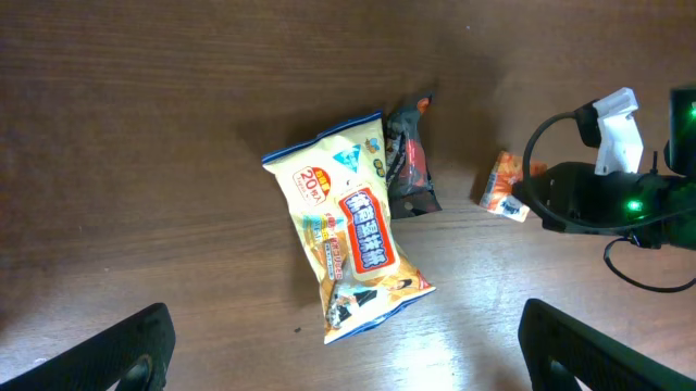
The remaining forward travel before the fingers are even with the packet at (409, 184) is 28.1 cm.
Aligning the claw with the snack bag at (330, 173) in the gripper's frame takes 1.9 cm left and 6.5 cm down.
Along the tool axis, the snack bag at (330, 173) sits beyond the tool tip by 26.2 cm.
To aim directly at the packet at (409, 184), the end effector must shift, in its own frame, down.
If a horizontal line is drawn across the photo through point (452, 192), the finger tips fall below it.
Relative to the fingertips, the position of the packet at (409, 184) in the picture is higher.
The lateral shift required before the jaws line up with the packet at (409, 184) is 6.5 cm right.
